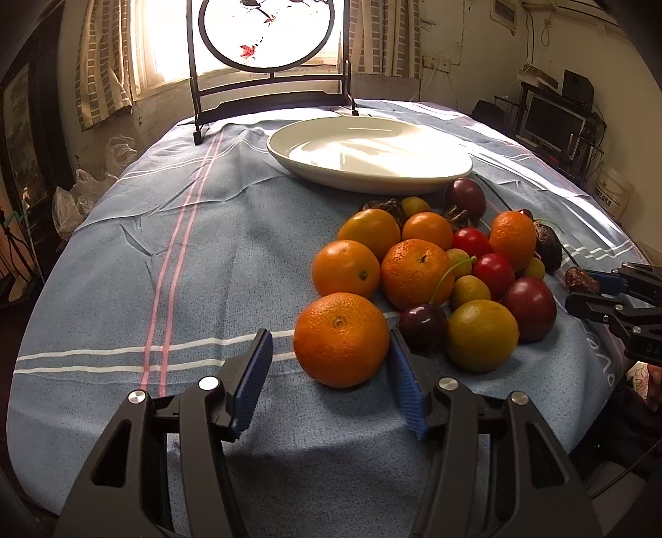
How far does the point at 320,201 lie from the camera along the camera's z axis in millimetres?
218

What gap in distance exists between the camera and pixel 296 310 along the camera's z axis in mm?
148

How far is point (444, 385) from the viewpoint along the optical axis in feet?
0.235

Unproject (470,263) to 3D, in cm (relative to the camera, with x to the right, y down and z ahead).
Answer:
(9.3, -0.5, 14.8)

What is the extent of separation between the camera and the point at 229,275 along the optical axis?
166 millimetres

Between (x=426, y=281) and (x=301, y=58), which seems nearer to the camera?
(x=426, y=281)

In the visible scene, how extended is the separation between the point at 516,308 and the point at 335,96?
59.1 centimetres

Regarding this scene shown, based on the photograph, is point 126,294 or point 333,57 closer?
point 126,294

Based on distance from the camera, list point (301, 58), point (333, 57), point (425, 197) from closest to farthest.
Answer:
point (425, 197), point (301, 58), point (333, 57)

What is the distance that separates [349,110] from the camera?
1.909 ft

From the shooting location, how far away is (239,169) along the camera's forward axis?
274 millimetres

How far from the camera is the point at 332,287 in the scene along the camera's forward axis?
0.128 metres

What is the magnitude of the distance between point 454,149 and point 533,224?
197 millimetres

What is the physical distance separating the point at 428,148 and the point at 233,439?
38.9 centimetres

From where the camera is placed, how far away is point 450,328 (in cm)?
11.2

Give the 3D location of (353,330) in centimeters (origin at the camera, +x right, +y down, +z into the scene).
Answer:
(1.0, 2.3, 9.9)

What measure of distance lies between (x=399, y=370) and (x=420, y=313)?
33 mm
